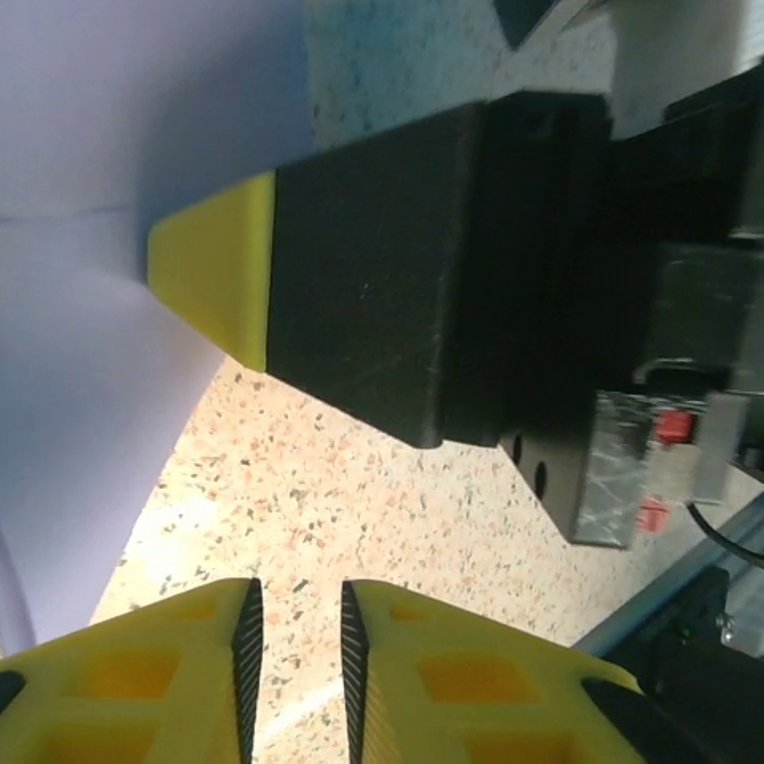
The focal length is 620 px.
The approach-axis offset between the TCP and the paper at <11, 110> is 5.7cm.
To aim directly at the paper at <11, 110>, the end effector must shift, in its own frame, up.
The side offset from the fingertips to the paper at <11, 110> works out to 5.5cm left.
